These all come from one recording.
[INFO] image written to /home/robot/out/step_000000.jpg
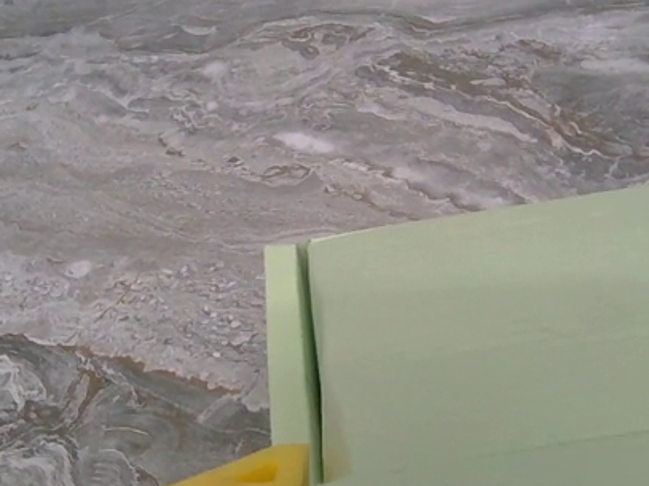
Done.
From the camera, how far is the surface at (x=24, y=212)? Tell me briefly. I'd say 0.282 meters.
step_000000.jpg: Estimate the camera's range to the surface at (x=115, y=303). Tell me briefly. Roughly 0.226 meters.
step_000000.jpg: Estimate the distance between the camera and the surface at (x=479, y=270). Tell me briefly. 0.132 meters from the camera.
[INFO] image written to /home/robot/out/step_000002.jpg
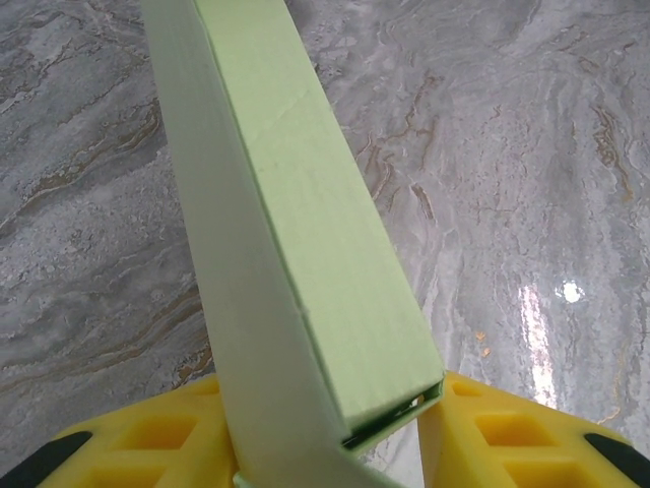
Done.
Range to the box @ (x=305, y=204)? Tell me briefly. About 0.070 meters.
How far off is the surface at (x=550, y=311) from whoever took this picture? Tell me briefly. I'd estimate 0.186 meters.
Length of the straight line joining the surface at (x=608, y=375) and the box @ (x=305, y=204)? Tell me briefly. It comes to 0.173 meters.
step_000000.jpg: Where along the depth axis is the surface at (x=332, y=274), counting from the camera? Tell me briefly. The depth is 0.139 meters.
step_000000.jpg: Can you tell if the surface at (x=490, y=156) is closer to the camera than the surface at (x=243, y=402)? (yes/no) No.
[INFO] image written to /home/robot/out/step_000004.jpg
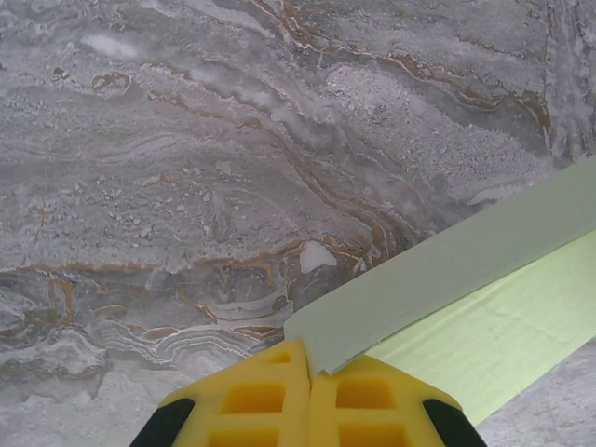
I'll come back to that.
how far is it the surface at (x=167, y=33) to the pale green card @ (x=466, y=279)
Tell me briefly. ~0.235 meters
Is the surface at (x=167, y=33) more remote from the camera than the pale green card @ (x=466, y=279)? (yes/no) Yes.
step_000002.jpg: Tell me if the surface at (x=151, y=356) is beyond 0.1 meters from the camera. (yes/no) Yes.
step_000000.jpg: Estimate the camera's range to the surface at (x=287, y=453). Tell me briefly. 0.084 meters from the camera.
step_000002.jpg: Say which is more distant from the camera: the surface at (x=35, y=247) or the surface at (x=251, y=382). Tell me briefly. The surface at (x=35, y=247), it's more distant.
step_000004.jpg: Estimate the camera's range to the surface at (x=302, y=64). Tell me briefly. Approximately 0.242 meters.
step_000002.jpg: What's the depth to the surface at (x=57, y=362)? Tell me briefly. 0.174 meters.
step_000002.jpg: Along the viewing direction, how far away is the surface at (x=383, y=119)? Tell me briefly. It's 0.251 meters away.
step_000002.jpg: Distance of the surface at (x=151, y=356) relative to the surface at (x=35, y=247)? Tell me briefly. Roughly 0.091 meters.
